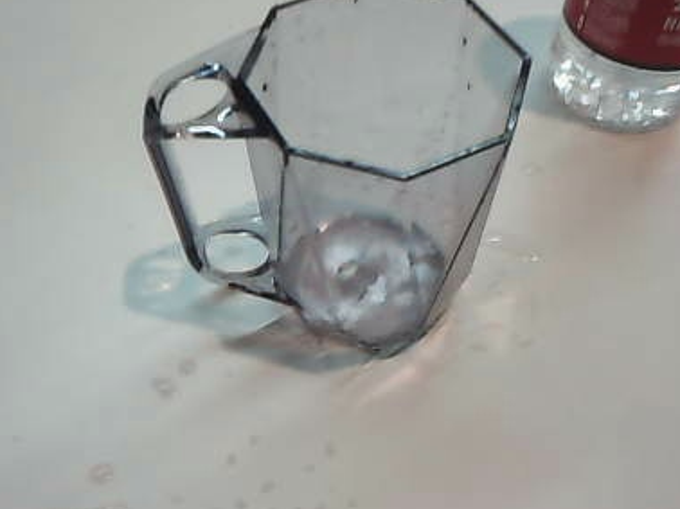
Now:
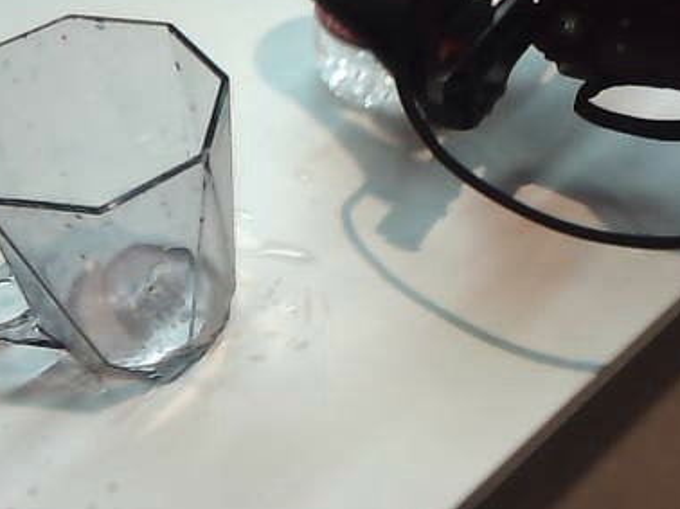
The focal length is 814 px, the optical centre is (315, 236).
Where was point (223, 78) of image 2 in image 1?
[525, 58]
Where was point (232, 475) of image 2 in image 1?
[450, 463]
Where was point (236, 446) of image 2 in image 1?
[454, 434]
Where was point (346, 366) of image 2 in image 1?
[572, 373]
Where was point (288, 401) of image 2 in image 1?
[510, 399]
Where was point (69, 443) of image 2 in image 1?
[289, 400]
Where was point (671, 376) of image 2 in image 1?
out of view
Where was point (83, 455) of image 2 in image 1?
[302, 415]
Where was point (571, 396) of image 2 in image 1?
out of view
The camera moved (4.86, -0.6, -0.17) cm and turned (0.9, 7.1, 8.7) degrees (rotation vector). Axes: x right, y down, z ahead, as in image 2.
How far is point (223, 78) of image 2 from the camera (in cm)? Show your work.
In image 1: (525, 58)
Lens distortion: small
Corrected for the turn = (525, 58) rotated by (-0.9, -7.1, -8.7) degrees = (393, 54)
Shift in x = 393 - 223 = 170 px
Pixels from centre = 393 - 315 = 78 px
Depth = (focal length · move right - pixels from centre · move ahead) / shift = (814 · 4.86 - 78 · (-0.17)) / 170 = (3956.04 - (-13.26)) / 170 = 3969.3 / 170 = 23.3 cm
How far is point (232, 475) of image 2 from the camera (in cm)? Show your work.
In image 1: (450, 463)
Lens distortion: small
Corrected for the turn = (450, 463) rotated by (-0.9, -7.1, -8.7) degrees = (382, 458)
Shift in x = 382 - 232 = 150 px
Pixels from centre = 382 - 315 = 67 px
Depth = (focal length · move right - pixels from centre · move ahead) / shift = (814 · 4.86 - 67 · (-0.17)) / 150 = (3956.04 - (-11.39)) / 150 = 3967.43 / 150 = 26.4 cm
